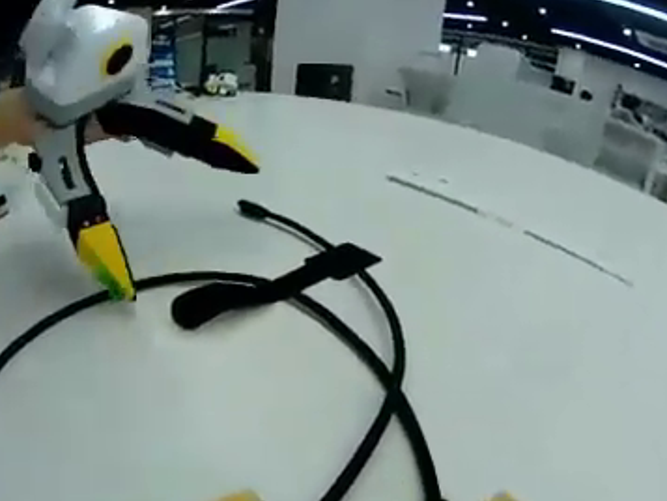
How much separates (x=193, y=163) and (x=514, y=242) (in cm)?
40.6

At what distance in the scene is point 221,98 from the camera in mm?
1323

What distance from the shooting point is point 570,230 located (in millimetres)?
376

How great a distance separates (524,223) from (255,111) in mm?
807

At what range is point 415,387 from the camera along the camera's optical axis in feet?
0.563

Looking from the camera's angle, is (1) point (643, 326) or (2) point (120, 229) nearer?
(1) point (643, 326)

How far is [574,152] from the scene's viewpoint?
0.852 meters

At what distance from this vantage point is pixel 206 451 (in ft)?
0.440

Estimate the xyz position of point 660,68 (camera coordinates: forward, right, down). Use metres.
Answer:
(3.885, 4.685, -3.039)

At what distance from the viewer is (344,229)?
0.327m

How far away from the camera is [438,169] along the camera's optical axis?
0.529 m

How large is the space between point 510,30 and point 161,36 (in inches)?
214.38

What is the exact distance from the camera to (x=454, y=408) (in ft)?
0.525

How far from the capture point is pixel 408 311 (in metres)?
0.227

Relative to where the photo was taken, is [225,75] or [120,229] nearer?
[120,229]

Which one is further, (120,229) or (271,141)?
(271,141)

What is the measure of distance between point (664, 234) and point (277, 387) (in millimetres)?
599

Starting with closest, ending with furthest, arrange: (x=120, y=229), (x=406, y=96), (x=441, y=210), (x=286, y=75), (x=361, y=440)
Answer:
1. (x=361, y=440)
2. (x=120, y=229)
3. (x=441, y=210)
4. (x=406, y=96)
5. (x=286, y=75)

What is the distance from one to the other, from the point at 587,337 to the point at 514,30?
6.389 m

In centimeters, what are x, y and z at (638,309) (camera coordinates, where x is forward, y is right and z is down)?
(24.8, 24.7, 3.8)

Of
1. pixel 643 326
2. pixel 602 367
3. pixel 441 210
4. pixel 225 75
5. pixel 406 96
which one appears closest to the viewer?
pixel 602 367

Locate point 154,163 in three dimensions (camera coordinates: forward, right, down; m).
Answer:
(0.513, -0.255, -0.131)

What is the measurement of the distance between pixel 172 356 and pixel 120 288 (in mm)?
58
